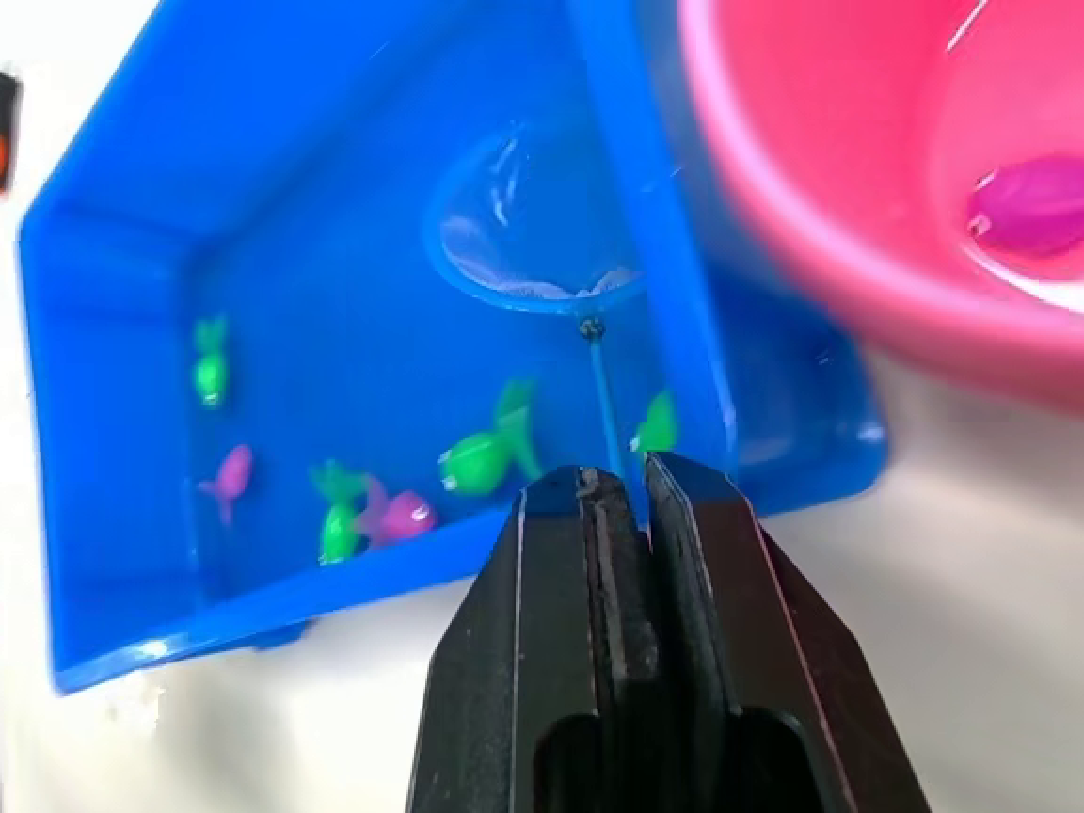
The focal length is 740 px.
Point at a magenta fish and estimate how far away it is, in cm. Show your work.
Pixel: (1045, 198)
Edges: (1047, 159), (1047, 256)
Span in pixels = 256 − 159 = 97 px
Physical span ≈ 1.7 cm
Depth = focal length × physical span ÷ span in pixels = 740 × 1.7 ÷ 97 = 13.0 cm
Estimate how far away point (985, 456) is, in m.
0.140
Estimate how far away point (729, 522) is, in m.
0.072
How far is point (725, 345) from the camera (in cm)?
10.9
